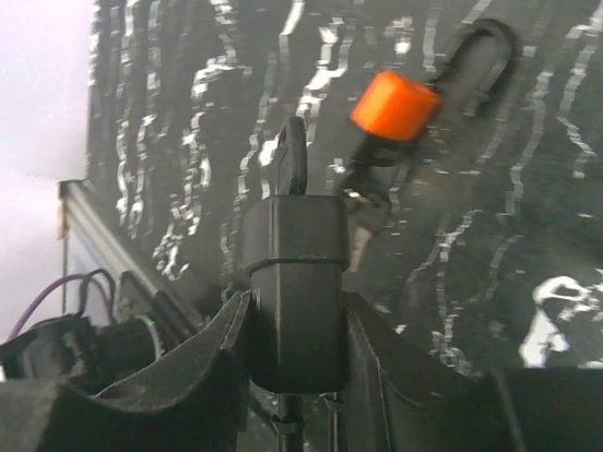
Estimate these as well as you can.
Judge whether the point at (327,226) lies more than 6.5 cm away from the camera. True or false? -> true
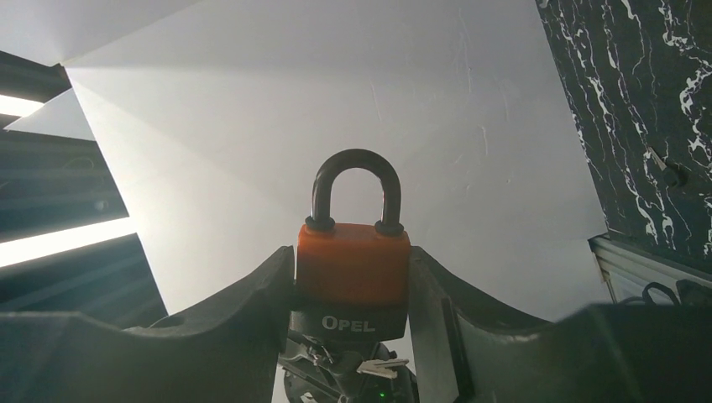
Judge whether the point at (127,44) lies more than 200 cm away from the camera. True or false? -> false
